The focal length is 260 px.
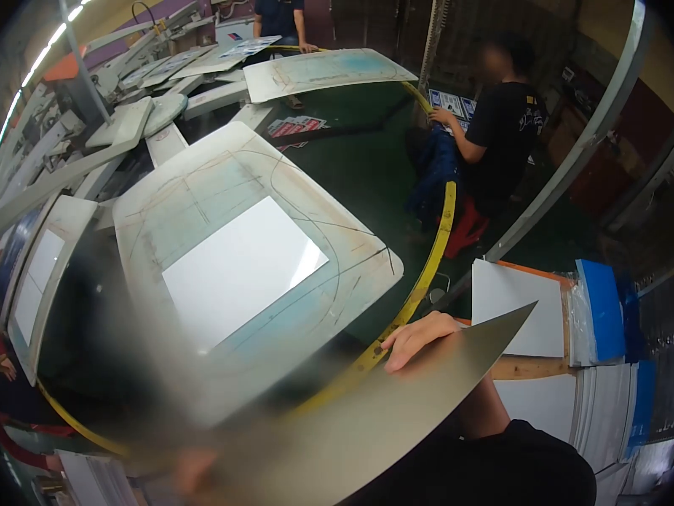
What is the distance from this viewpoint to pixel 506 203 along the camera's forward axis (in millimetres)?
1397

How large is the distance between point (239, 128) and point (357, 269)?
703 millimetres

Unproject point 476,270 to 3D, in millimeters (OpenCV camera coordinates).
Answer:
(394, 48, 658)

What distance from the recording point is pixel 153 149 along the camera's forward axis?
861 millimetres

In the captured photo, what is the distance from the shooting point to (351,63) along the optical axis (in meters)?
1.14

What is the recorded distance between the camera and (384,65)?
3.744ft

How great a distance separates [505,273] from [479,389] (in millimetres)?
498

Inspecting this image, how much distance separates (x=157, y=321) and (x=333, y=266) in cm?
42.6

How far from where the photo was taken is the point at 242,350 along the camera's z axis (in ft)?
1.48

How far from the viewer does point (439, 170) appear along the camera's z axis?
1011 mm

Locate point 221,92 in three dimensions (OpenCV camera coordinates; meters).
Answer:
(-0.595, -0.836, 1.052)

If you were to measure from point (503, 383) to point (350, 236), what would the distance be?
0.53m

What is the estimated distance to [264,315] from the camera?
1.669ft

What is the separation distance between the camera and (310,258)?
1.882 feet

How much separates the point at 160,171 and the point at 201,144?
18.8 centimetres

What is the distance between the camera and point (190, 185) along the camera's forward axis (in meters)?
0.70

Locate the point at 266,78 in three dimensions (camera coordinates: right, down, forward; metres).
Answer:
(-0.364, -0.908, 1.085)
